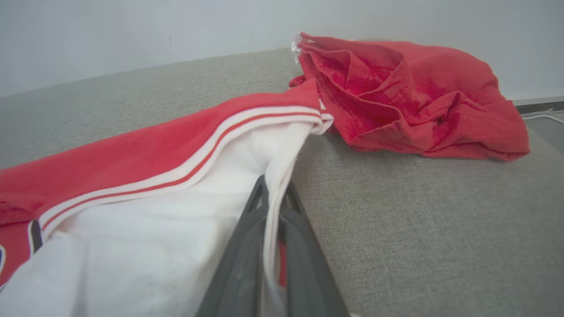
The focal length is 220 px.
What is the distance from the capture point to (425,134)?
12.7 centimetres

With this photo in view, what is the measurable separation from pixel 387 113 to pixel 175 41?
47.7 centimetres

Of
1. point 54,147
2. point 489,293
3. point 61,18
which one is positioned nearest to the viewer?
point 489,293

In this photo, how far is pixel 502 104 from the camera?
14.3 cm

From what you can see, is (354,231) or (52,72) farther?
(52,72)

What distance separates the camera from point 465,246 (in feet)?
0.35

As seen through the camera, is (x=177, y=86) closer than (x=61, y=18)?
Yes

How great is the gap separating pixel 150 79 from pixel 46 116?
0.12 meters

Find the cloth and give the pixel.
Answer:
(132, 154)

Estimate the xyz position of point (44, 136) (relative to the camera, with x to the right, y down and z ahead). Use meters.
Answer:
(-0.236, -0.022, 0.205)

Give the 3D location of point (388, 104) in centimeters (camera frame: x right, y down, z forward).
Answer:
(6.2, -3.1, 12.4)

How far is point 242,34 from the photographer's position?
0.44 meters

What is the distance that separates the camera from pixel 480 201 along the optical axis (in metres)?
0.12

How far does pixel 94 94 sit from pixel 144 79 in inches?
2.41

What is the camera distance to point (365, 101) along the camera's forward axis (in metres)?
0.12

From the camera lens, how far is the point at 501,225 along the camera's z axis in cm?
11.3

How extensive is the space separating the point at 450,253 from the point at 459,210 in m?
0.03

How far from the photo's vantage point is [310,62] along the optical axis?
0.566 ft
